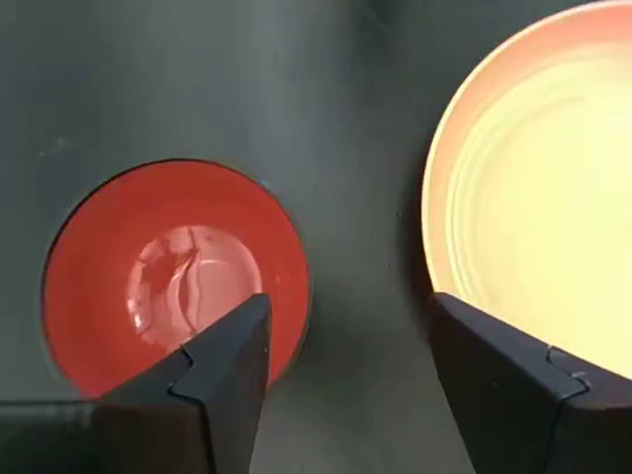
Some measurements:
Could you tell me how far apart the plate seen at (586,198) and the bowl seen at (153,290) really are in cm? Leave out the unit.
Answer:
24.0
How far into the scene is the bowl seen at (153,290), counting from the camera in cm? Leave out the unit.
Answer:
20.8
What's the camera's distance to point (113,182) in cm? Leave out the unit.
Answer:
18.4
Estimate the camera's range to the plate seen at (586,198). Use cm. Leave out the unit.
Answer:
24.1
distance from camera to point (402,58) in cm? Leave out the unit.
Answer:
26.7
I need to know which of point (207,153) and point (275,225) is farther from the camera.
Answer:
point (207,153)
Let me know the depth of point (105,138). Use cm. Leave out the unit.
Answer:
26.1
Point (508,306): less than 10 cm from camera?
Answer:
Nope.
